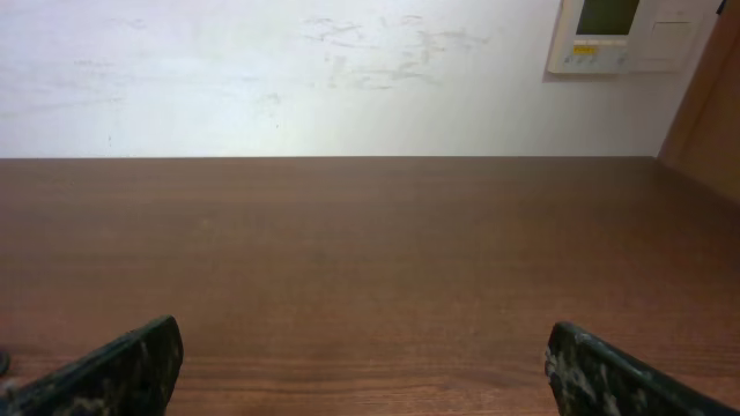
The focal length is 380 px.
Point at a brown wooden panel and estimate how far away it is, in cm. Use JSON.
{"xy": [707, 110], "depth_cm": 56.7}
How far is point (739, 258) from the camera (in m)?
0.41
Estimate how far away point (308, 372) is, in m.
0.28
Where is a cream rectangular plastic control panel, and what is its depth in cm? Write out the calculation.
Pixel: (626, 34)
Edge pixels: (555, 36), (693, 36)
Size in the image = 693 - 555 = 138 px
Real size ≈ 21.0 cm
Depth = focal length · real size / size in the image = 380 · 21.0 / 138 = 57.8 cm
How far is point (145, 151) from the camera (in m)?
0.60
